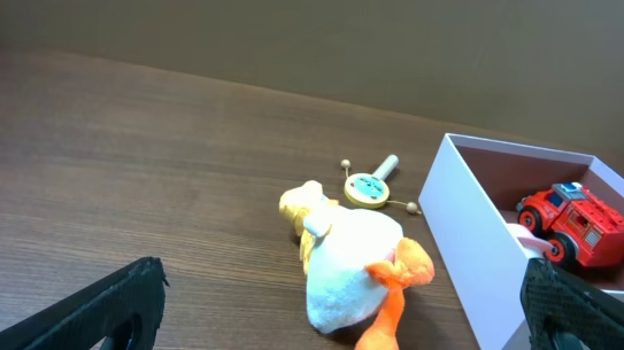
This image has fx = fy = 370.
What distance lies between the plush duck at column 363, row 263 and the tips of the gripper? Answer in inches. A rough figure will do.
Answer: Distance from the claw tips to the plush duck at column 363, row 263 is estimated at 6 in.
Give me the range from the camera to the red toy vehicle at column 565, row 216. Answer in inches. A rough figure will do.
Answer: The depth of the red toy vehicle at column 565, row 216 is 15 in.
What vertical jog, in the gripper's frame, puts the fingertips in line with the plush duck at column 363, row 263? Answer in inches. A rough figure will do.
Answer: The up/down move of the end effector in its own frame that lines it up with the plush duck at column 363, row 263 is 4 in down.
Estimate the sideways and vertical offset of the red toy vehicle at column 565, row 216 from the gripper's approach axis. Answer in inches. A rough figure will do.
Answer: To center the red toy vehicle at column 565, row 216 on the tool axis, the gripper moves 9 in to the right and 6 in down.
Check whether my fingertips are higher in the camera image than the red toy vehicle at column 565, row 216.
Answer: No.
